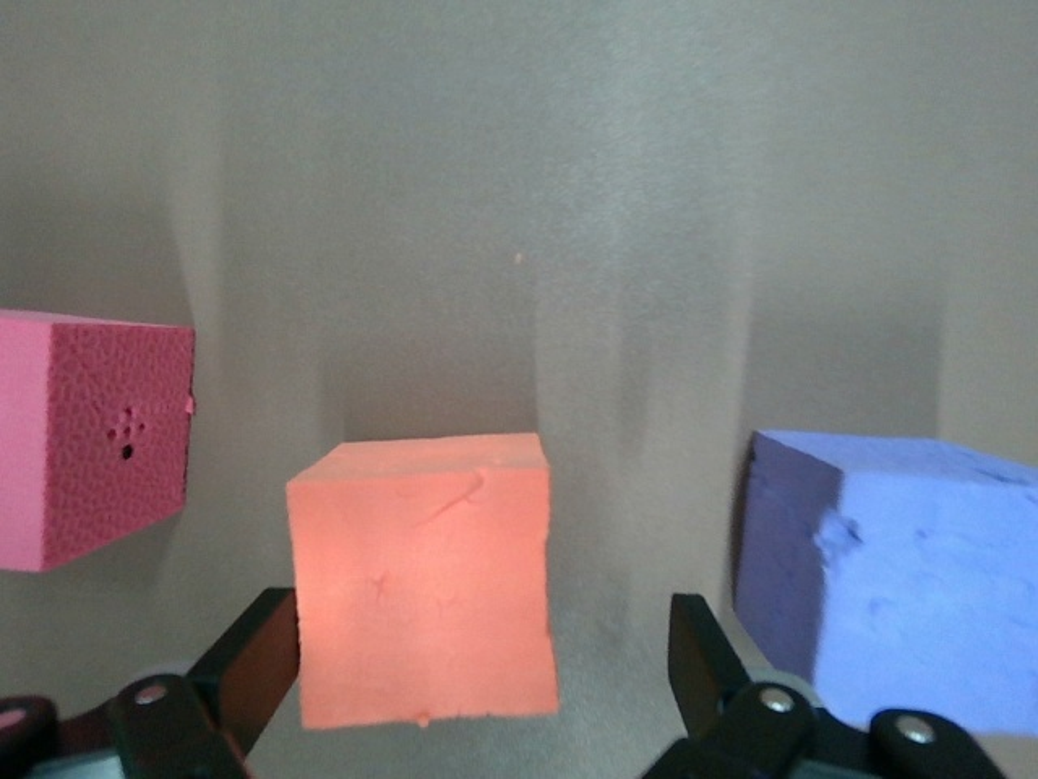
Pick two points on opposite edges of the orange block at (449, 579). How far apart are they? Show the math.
Physical span ≈ 5.7 cm
Edges: (297, 589), (545, 574)
Apparent span = √((545 - 297)² + (589 - 574)²) = 248 px
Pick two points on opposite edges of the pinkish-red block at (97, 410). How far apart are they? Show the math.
Physical span ≈ 6.1 cm
Edges: (97, 320), (97, 547)
Apparent span = 547 - 320 = 227 px
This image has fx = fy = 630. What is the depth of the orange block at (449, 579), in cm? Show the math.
Depth = focal length × physical span / apparent span = 630 × 5.7 / 248 = 14.5 cm
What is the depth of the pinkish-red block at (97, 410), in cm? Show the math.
Depth = focal length × physical span / apparent span = 630 × 6.1 / 227 = 16.9 cm
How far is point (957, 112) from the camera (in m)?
0.189
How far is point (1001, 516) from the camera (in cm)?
14.4
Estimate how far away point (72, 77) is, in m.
0.195
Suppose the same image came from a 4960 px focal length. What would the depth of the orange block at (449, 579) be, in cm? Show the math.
Depth = focal length × physical span / apparent span = 4960 × 5.7 / 248 = 114.0 cm
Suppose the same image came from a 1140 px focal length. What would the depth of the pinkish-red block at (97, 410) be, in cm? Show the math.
Depth = focal length × physical span / apparent span = 1140 × 6.1 / 227 = 30.6 cm
